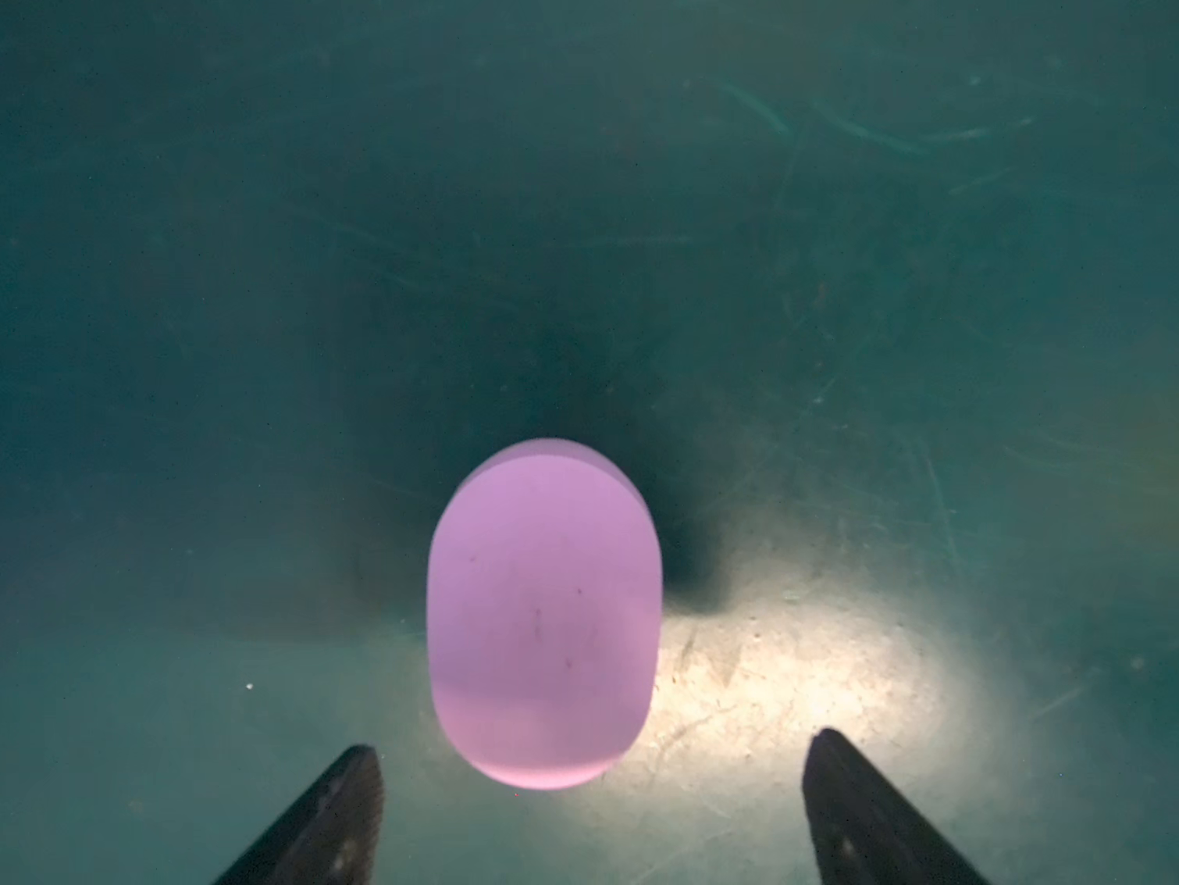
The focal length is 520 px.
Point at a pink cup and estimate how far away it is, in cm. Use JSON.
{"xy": [543, 567], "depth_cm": 8.9}
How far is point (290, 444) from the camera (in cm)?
11.0
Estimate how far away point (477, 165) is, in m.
0.10
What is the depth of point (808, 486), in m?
0.12
